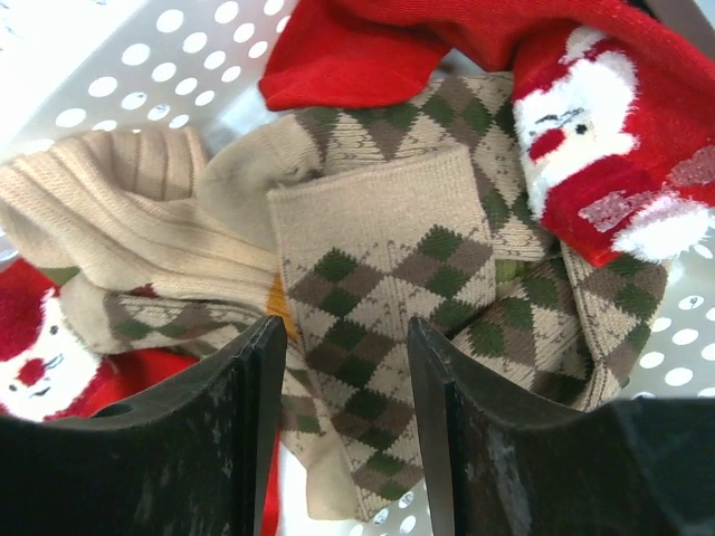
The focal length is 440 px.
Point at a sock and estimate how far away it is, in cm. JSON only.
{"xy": [103, 206], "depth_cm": 14.0}
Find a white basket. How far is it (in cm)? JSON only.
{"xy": [177, 61], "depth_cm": 15.0}
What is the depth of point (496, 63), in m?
0.159
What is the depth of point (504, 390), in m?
0.083
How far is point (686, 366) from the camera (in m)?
0.153
